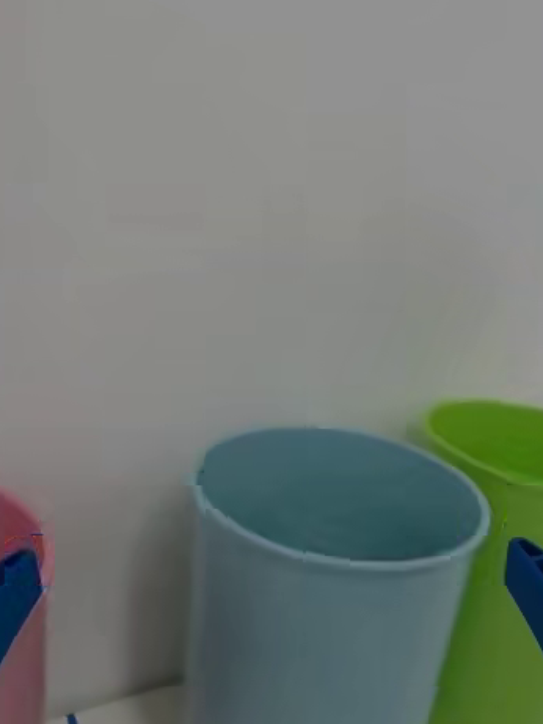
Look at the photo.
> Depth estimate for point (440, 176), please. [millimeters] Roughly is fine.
456 mm.
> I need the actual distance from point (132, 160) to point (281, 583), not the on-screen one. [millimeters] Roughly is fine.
243 mm.
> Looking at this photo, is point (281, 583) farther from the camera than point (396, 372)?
No.
